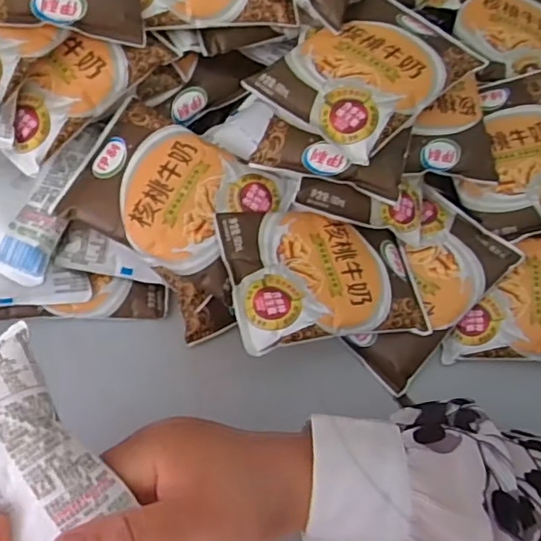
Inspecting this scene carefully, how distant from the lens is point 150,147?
0.39 m

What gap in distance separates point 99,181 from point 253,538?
0.774 ft

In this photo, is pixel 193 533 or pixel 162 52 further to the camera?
pixel 162 52

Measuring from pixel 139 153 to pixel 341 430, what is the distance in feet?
0.71

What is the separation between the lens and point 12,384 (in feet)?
0.89

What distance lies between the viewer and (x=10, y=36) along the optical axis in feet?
1.17

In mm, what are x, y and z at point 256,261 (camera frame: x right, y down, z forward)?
(-8, -6, 380)

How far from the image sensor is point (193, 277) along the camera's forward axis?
15.32 inches

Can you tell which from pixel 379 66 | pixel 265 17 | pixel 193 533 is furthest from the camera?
pixel 265 17

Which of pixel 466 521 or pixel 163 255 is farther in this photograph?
pixel 163 255

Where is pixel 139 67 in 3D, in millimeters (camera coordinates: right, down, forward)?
(-86, -134, 394)

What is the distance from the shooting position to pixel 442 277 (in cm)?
40.3

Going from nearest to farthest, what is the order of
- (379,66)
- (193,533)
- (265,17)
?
(193,533) → (379,66) → (265,17)

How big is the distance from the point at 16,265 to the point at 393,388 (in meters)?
0.26

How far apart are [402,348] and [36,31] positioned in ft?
1.00

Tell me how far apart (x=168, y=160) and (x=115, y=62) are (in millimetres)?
71

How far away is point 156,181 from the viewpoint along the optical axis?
1.272ft

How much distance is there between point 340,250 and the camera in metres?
0.39

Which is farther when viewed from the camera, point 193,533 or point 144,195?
point 144,195

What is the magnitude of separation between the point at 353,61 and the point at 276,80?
0.05 metres

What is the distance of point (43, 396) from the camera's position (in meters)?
0.28

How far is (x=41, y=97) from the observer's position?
0.38 meters

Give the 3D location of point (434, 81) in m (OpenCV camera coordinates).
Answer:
(0.104, -0.120, 0.372)
